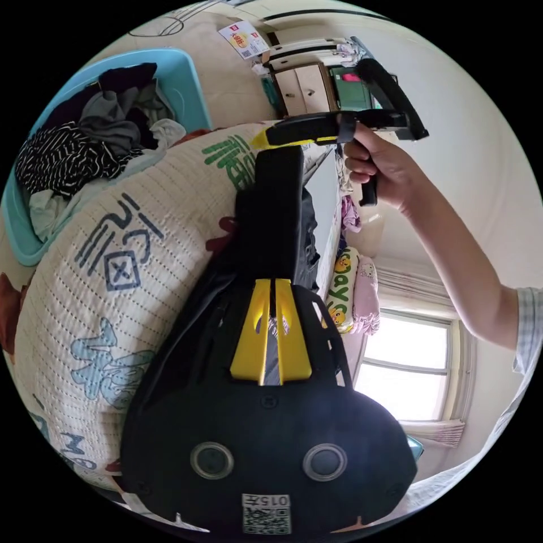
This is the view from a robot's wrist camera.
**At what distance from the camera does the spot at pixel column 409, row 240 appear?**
1.93 m.

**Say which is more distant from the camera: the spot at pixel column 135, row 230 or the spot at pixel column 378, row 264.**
The spot at pixel column 378, row 264.

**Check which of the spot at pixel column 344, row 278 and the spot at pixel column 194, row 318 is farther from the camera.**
The spot at pixel column 344, row 278.

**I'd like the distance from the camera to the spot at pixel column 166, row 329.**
0.13 m.

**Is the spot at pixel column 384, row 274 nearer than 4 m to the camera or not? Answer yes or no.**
Yes.

